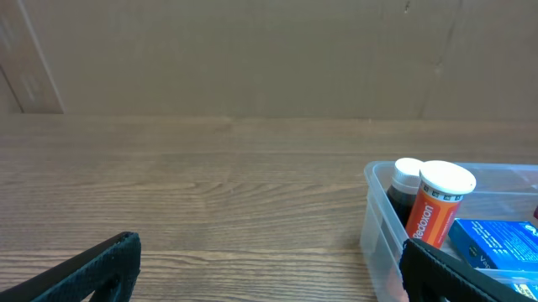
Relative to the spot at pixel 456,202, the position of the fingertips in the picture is lower.
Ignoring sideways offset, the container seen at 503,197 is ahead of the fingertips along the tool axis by 6.6 inches.
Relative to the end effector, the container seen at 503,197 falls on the right.
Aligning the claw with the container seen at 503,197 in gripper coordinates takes 9.8 inches right and 3.9 inches down.
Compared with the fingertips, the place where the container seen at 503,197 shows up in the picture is higher.
